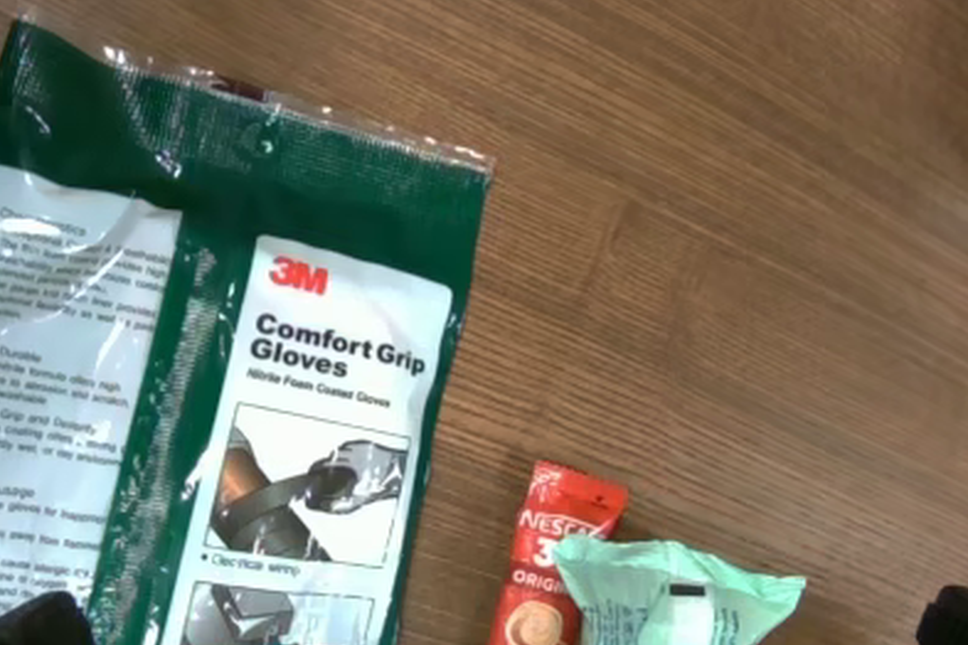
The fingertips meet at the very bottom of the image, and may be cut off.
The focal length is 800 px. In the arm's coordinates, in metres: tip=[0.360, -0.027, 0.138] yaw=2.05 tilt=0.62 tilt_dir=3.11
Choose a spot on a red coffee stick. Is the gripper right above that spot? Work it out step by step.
Red coffee stick: at (572, 500)
Going straight down, the gripper lands at: (344, 508)
Gap right in the image ≈ 0.071 m
Gap up in the image ≈ 0.000 m
Image right, in the arm's axes = (cos(yaw), sin(yaw)) = (cos(2.05), sin(2.05)) = (-0.461, 0.887)
Image up, in the arm's axes = (-sin(yaw), cos(yaw)) = (-0.887, -0.461)
Move = gap right · image right + gap up · image up = 0.071 · (-0.461, 0.887) + 0.000 · (-0.887, -0.461) = (-0.033, 0.063) m
New position = tip + move = (0.360, -0.027) + (-0.033, 0.063) = (0.327, 0.036) m
Distance to move = √((-0.033)² + 0.063²) = 0.071 m
Lined up (within 0.02 m)? 0.071 ≥ 0.02, so no
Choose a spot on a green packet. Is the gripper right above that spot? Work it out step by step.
Green packet: at (195, 304)
Going straight down, the gripper lands at: (344, 508)
Gap right in the image ≈ -0.041 m
Gap up in the image ≈ 0.055 m
Image right, in the arm's axes = (cos(yaw), sin(yaw)) = (cos(2.05), sin(2.05)) = (-0.461, 0.887)
Image up, in the arm's axes = (-sin(yaw), cos(yaw)) = (-0.887, -0.461)
Move = gap right · image right + gap up · image up = -0.041 · (-0.461, 0.887) + 0.055 · (-0.887, -0.461) = (-0.030, -0.062) m
New position = tip + move = (0.360, -0.027) + (-0.030, -0.062) = (0.330, -0.089) m
Distance to move = √((-0.030)² + (-0.062)²) = 0.069 m
Lined up (within 0.02 m)? 0.069 ≥ 0.02, so no
